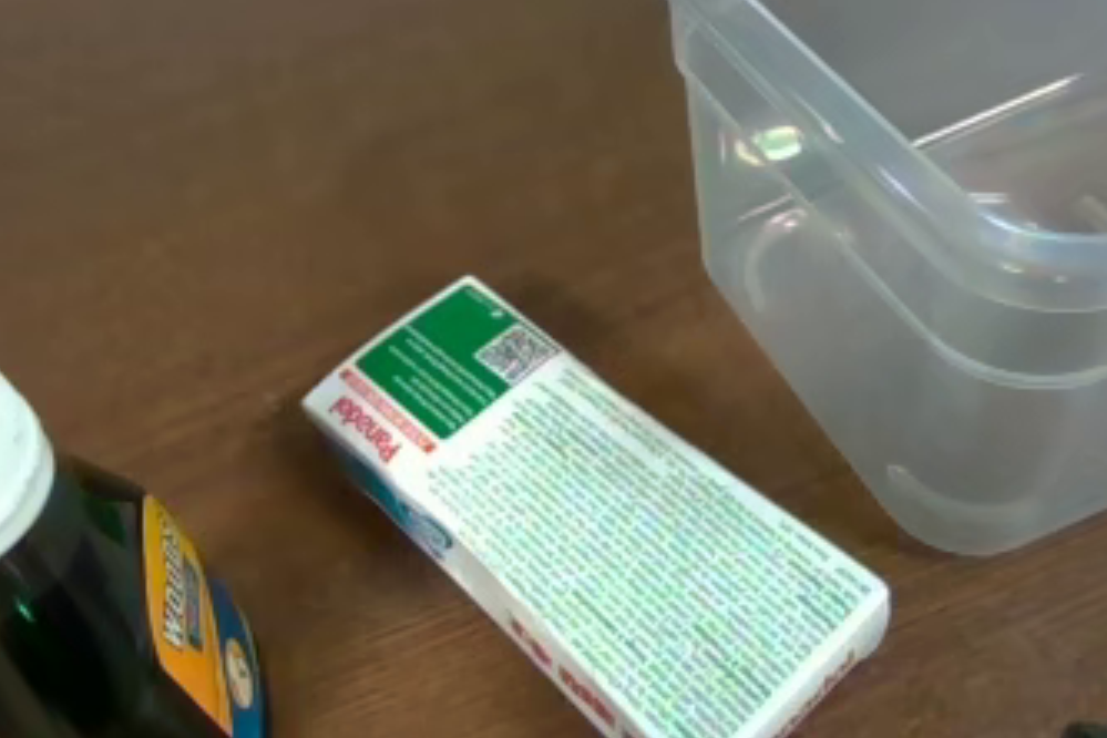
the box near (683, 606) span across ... 5.1 cm
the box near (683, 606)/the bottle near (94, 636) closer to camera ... the bottle
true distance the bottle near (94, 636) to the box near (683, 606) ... 10.0 cm
